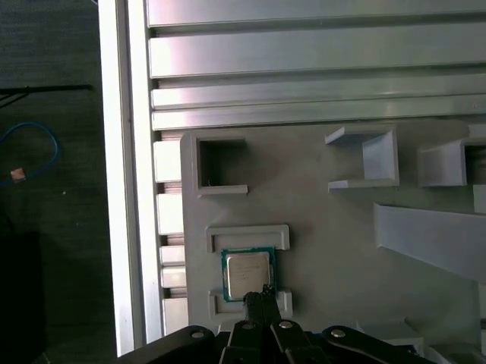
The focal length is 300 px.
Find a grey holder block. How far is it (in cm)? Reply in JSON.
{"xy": [377, 139], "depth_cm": 20.0}
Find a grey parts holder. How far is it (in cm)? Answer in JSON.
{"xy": [446, 240], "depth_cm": 15.0}
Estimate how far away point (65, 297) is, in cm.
108.3
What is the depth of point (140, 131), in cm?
23.0
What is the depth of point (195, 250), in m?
0.222
